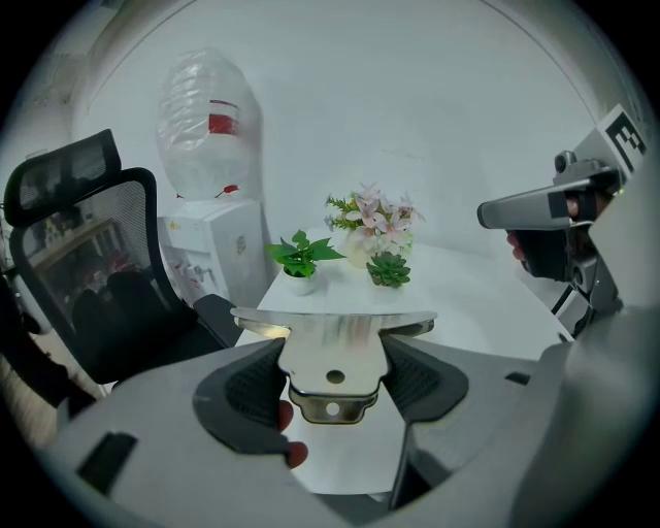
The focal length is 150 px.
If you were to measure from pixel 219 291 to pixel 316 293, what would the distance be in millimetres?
415

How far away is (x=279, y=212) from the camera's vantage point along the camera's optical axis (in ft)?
1.958

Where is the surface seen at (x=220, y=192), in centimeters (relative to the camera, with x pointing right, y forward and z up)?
(-36.1, 41.7, 22.8)

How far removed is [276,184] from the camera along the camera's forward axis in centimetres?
54.1

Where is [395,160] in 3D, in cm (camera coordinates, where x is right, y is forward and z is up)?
(22.6, 47.1, 36.2)

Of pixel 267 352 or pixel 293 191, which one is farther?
pixel 293 191

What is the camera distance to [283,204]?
0.581 metres

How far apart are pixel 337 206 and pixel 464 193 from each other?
0.587m

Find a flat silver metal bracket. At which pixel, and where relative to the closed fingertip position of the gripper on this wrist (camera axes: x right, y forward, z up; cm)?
(333, 355), offset (-0.7, -3.8, 0.6)

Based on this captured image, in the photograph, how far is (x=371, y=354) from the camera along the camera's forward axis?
0.242 ft

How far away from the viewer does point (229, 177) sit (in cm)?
41.9

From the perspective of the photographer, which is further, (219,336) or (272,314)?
(219,336)

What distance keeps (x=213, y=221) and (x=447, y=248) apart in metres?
0.875

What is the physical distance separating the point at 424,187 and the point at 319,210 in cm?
41.4

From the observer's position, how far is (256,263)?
620 millimetres

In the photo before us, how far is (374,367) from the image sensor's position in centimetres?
6.7

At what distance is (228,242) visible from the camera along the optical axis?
1.405 feet

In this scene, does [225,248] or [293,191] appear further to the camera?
[293,191]
